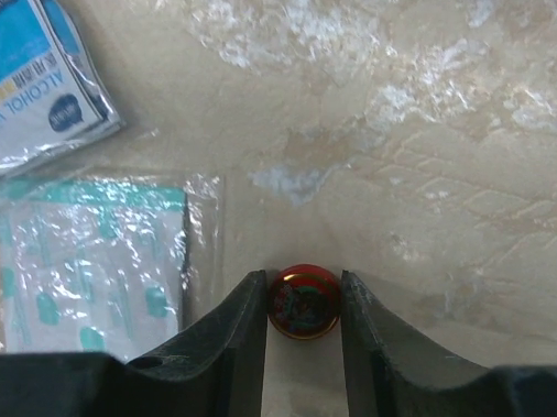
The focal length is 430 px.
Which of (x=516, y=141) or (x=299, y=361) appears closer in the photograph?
(x=516, y=141)

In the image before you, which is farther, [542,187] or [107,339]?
[107,339]

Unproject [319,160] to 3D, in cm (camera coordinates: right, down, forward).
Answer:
(1.4, -1.6, 14.4)

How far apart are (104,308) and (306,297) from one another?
0.239 ft

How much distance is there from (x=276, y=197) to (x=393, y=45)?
0.061m

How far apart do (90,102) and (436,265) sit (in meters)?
0.123

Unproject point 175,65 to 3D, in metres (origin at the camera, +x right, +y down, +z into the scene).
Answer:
(-0.033, -0.046, 0.143)

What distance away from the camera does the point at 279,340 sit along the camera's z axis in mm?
158

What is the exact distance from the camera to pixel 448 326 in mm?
149

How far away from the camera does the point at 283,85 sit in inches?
5.53

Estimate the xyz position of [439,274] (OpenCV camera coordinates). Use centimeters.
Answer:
(5.6, 2.3, 14.6)

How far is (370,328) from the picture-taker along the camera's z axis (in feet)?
0.299

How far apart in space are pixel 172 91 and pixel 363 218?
75 mm

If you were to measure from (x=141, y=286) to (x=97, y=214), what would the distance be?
0.095ft

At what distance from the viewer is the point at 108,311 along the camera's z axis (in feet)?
0.513

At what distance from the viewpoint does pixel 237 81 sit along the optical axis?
0.466 ft

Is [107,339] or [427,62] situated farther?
[107,339]

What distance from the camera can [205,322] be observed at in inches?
3.86

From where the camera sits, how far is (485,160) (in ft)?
0.451

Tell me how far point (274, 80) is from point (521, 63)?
0.077 meters

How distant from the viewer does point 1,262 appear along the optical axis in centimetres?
16.1
